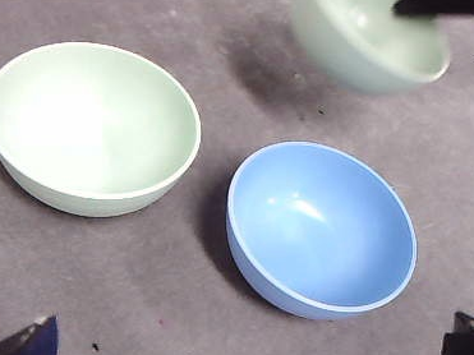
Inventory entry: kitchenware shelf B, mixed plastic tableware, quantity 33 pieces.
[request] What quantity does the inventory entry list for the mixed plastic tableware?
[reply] The entry lists 33 pieces.
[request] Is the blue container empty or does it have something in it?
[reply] It is empty.
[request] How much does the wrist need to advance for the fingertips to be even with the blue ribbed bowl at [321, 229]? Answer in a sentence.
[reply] It's 30.4 cm.
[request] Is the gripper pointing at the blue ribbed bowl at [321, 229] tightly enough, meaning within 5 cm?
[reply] No.
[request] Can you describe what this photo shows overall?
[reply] Three bowls are seen from above over a greyish surface: two pale green ones and a blue one. The pale green bowl at the upper right is blurry and has a dark object at its rim. Dark parts that look like gripper tips show at the lower corners.
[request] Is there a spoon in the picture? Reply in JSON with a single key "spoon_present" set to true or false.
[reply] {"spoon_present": false}
